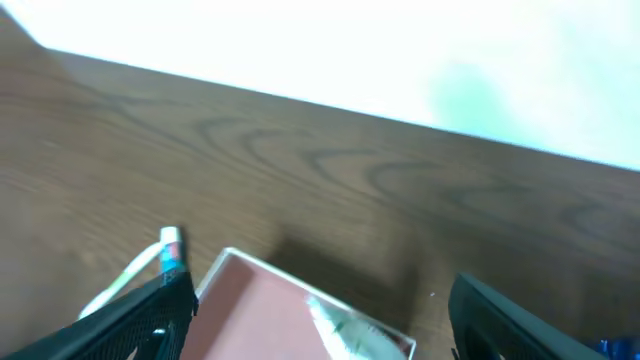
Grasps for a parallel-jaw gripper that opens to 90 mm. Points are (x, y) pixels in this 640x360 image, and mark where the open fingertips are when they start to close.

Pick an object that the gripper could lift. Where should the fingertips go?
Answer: [[160, 251], [191, 244]]

